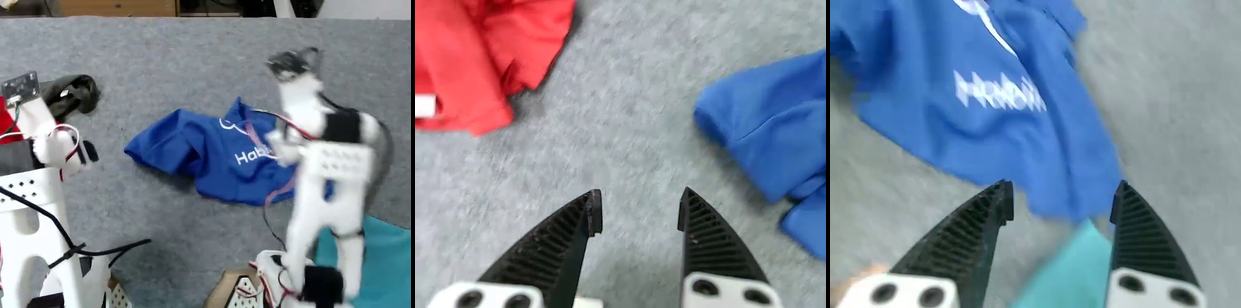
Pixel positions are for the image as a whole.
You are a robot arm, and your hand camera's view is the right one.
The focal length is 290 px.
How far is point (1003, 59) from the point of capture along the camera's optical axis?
0.25 metres

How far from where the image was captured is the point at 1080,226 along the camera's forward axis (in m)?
0.28

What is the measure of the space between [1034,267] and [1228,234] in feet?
0.67

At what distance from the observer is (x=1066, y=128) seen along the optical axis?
0.26 meters

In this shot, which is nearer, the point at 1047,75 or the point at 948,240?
the point at 948,240

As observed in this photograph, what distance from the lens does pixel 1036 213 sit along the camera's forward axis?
0.898 feet

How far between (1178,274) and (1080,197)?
19.6 centimetres

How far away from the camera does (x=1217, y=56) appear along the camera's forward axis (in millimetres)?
268

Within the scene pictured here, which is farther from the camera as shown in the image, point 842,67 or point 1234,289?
point 1234,289

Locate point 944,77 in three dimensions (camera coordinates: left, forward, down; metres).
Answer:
(0.073, 0.245, -0.061)

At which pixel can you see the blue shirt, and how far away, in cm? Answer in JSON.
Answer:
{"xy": [990, 109], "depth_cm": 25.4}

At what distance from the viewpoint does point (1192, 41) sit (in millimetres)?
263

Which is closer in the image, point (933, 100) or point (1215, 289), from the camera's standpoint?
point (933, 100)

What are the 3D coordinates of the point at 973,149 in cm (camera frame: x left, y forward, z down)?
(5.2, 25.8, -0.1)

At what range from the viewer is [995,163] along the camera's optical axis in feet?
0.86

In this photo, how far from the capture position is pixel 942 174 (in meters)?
0.26

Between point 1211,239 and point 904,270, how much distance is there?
1.035 ft

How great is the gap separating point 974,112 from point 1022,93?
0.148 ft
